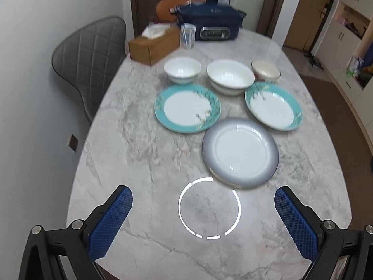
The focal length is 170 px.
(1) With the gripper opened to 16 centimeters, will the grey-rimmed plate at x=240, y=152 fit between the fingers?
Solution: Nope
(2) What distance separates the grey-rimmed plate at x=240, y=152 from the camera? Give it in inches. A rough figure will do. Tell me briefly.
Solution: The grey-rimmed plate at x=240, y=152 sits 18 inches from the camera.
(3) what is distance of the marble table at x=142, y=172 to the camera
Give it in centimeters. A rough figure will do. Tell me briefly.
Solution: From where the picture was taken, the marble table at x=142, y=172 is about 42 centimeters away.
